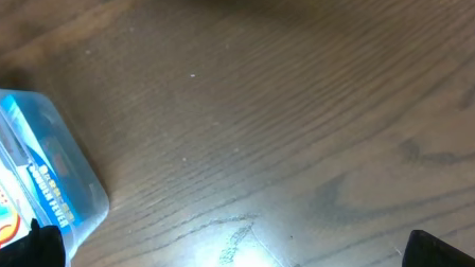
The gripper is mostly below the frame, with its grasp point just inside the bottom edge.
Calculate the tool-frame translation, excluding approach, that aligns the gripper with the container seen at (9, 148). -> It's 13.6 cm to the left and 2.4 cm down.
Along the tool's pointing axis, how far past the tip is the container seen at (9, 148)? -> About 11.0 cm along the axis.
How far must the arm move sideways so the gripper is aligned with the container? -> Just about 13.6 cm to the left.
